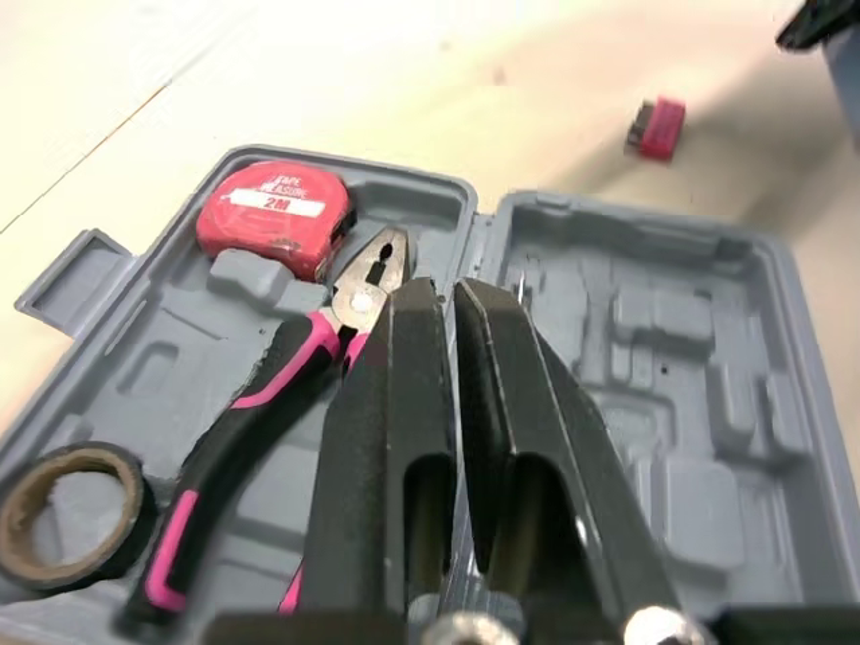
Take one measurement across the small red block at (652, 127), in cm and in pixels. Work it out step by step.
Actual size ~ 2.6 cm
Edge pixels: (633, 122), (678, 134)
Size in the image = sqrt((678 - 633)**2 + (134 - 122)**2) = 47 px
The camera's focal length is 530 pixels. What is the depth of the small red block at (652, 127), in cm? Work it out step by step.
Distance = focal length * actual size / size in the image = 530 * 2.6 / 47 = 29.3 cm
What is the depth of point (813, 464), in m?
0.16
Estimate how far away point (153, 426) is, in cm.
17.9
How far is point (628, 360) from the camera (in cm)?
18.8
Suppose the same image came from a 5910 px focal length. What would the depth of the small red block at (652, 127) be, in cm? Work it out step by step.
Distance = focal length * actual size / size in the image = 5910 * 2.6 / 47 = 326.9 cm
